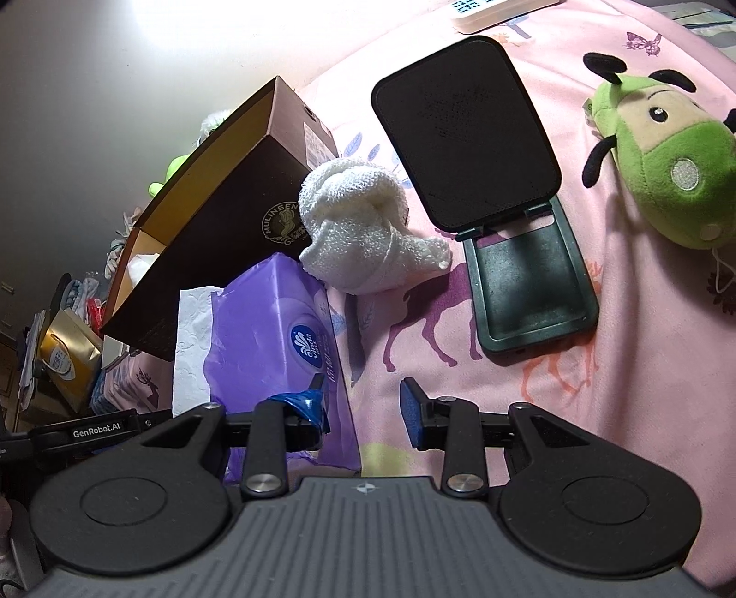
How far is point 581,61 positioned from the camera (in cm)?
23.0

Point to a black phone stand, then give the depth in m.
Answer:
[497, 197], 0.152 m

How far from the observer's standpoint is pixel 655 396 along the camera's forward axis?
119mm

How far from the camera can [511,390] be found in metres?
0.17

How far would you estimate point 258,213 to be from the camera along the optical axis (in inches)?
10.42

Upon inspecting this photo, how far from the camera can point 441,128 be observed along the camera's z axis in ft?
0.47

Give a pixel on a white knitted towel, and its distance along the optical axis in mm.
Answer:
(363, 230), 204 mm

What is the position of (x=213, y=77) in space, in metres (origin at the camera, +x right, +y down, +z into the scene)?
(-0.319, -0.460, 0.554)

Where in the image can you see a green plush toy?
(663, 151)

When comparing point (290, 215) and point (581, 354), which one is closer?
point (581, 354)

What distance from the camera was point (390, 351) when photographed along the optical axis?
22.3 cm

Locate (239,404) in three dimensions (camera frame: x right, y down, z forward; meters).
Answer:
(-0.073, 0.060, 0.180)

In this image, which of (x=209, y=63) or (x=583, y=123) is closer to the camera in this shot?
(x=583, y=123)

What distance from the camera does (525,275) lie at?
187 millimetres

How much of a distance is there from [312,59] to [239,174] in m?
0.50

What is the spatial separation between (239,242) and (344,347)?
5.09 inches

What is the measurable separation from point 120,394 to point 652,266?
852mm

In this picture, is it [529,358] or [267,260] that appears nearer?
[529,358]

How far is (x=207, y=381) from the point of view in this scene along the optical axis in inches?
7.84

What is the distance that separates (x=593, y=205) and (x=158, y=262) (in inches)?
13.28
